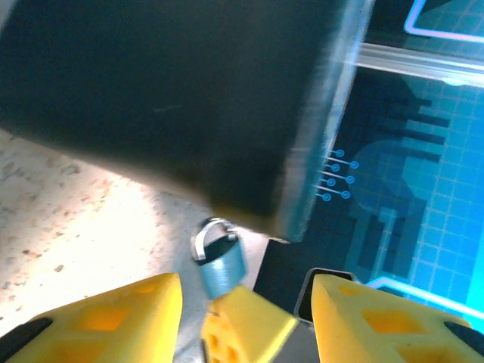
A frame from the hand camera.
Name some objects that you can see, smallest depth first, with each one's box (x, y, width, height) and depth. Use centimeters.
1. blue padlock: [191, 218, 56, 81], 13.4 cm
2. yellow plastic block: [201, 285, 96, 78], 14.1 cm

